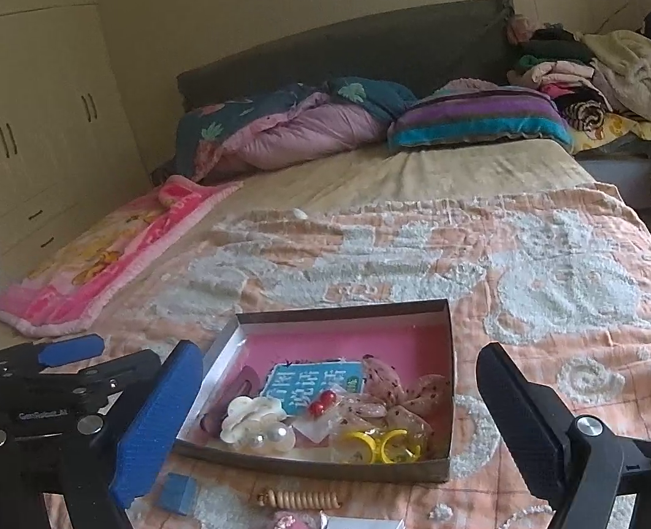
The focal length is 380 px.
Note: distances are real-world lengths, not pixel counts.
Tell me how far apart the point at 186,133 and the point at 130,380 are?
1.543 meters

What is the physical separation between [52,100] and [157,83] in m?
0.848

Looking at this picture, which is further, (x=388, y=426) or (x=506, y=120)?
(x=506, y=120)

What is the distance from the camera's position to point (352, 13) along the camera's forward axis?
1.906 meters

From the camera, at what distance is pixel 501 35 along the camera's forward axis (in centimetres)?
157.6

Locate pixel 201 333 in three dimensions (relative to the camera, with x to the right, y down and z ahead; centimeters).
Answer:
(-19.9, 11.1, 57.8)

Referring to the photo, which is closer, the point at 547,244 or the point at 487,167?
the point at 547,244

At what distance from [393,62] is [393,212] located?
4.715 ft

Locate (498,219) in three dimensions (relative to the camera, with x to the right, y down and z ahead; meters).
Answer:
(0.330, -0.084, 0.662)

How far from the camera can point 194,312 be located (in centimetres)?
64.3

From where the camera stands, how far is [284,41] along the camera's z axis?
6.597 ft

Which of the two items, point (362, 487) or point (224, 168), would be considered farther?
point (224, 168)

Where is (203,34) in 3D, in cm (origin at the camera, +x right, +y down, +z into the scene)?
(-87.6, -159.8, 218.1)

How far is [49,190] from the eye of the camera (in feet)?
6.625

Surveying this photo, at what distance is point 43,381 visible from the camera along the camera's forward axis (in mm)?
142

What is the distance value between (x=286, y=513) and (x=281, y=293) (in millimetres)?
397

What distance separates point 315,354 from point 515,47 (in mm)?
1877

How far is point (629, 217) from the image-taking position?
0.538 meters

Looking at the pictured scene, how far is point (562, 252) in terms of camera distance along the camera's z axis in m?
0.511

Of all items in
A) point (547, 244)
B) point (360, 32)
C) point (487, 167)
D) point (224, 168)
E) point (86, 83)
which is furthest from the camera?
point (86, 83)

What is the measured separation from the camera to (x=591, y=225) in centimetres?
54.8

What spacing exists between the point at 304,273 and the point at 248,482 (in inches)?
15.10

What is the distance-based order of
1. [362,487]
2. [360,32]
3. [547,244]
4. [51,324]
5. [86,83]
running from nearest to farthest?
[362,487]
[547,244]
[51,324]
[360,32]
[86,83]
